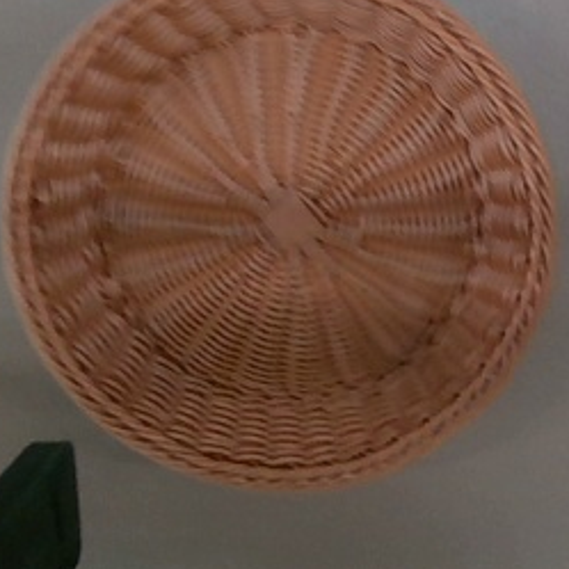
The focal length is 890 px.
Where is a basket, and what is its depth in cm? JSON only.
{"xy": [279, 220], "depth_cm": 51.2}
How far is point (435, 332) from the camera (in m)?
0.522
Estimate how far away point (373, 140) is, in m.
0.507
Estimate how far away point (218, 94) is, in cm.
50.2
